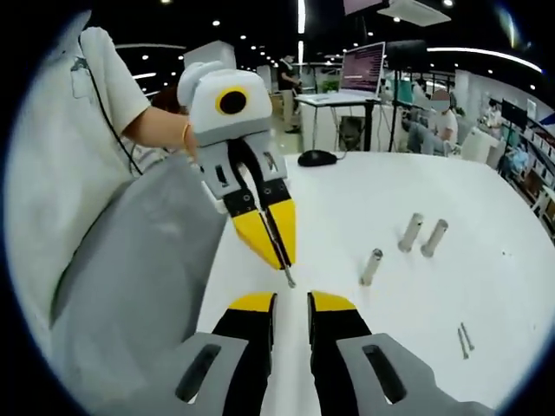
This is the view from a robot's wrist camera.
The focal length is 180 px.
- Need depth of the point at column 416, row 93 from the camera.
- The point at column 416, row 93 is at a depth of 2.460 m.
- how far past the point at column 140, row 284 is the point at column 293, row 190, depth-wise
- Seen from the camera, the point at column 293, row 190 lies further off than the point at column 140, row 284 by about 0.234 m.
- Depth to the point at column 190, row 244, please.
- The camera sees the point at column 190, row 244 at a depth of 0.267 m.
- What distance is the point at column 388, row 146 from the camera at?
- The point at column 388, row 146 appears at a camera distance of 1.784 m.
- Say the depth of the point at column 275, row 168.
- The camera sees the point at column 275, row 168 at a depth of 0.156 m.
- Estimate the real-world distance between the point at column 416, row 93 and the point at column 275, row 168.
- A straight line from the point at column 416, row 93 to the point at column 275, row 168 would be 4.280 m long.
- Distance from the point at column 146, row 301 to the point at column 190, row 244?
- A string stretched from the point at column 190, row 244 to the point at column 146, row 301 would measure 0.122 m.
